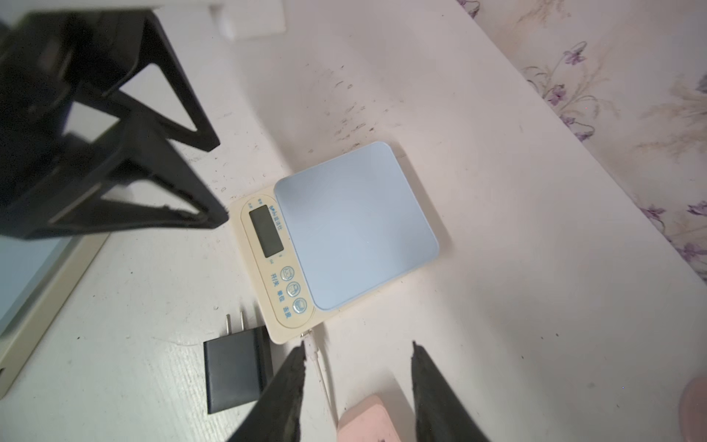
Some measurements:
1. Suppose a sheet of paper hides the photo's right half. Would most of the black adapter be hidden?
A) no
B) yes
A) no
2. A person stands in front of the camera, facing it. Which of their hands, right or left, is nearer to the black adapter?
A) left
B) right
B) right
